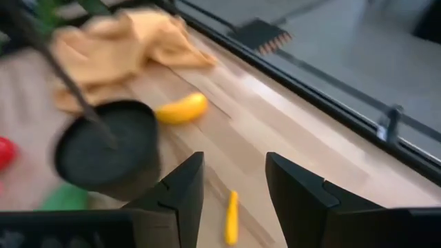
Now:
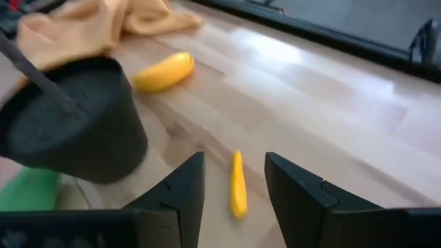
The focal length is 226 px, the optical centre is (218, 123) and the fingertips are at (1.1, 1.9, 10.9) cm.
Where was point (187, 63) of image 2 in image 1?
[202, 104]
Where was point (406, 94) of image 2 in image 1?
[370, 162]
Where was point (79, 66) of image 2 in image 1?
[120, 104]
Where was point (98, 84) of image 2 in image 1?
[135, 124]
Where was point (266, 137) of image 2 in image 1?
[258, 179]
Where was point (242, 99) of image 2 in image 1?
[242, 144]
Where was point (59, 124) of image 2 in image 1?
[104, 156]
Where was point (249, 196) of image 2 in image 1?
[239, 229]
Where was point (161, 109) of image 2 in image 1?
[175, 142]
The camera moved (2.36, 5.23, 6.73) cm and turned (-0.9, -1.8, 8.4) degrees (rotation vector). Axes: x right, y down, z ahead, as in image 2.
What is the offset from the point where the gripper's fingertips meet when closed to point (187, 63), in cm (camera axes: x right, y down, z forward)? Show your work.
Same point in image 1: (202, 104)
Lens distortion: small
With the camera's turn undone = (202, 104) rotated by (0.9, 1.8, -8.4) degrees = (206, 102)
Shift in y = 102 − 63 = 39 px
Pixels from centre = 102 − 123 = -21 px
Depth = (focal length × move down − pixels from centre × move ahead) / shift = (226 × 5.23 − (-21) × 6.73) / 39 = (1181.98 − (-141.33)) / 39 = 1323.31 / 39 = 33.9 cm
Right of the camera = (x − centre x) × depth / focal length = (187 − 218) × 33.9 / 226 = -4.6 cm
Down from the camera = (y − centre y) × depth / focal length = (63 − 123) × 33.9 / 226 = -9.0 cm
Offset = (right, down, depth) − fingertips = (-4.6, -9.0, 33.9) − (1.1, 1.9, 10.9) = (-5.7, -10.9, 23.0) cm
If I closed now, would that point be between the fingertips? no
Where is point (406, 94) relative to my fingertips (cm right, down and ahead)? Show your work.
Same point in image 1: (370, 162)
Lens distortion: small
With the camera's turn undone = (370, 162) rotated by (0.9, 1.8, -8.4) degrees = (384, 136)
Shift in y = 136 − 94 = 42 px
Pixels from centre = 136 − 123 = 13 px
Depth = (focal length × move down − pixels from centre × move ahead) / shift = (226 × 5.23 − 13 × 6.73) / 42 = (1181.98 − 87.49) / 42 = 1094.49 / 42 = 26.1 cm
Right of the camera ≈ 22.0 cm
Down from the camera ≈ -3.4 cm
Offset = (right, down, depth) − fingertips = (22.0, -3.4, 26.1) − (1.1, 1.9, 10.9) = (20.9, -5.3, 15.2) cm
If I closed now, would that point be between the fingertips? no
